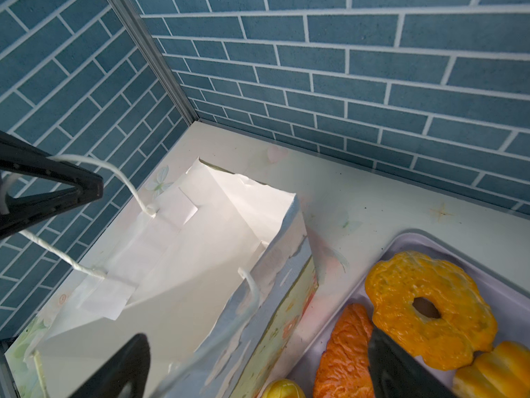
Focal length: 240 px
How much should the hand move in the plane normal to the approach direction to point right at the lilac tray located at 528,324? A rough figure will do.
right: 36 cm and down: 17 cm
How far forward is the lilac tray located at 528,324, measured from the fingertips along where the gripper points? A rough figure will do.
~14 cm
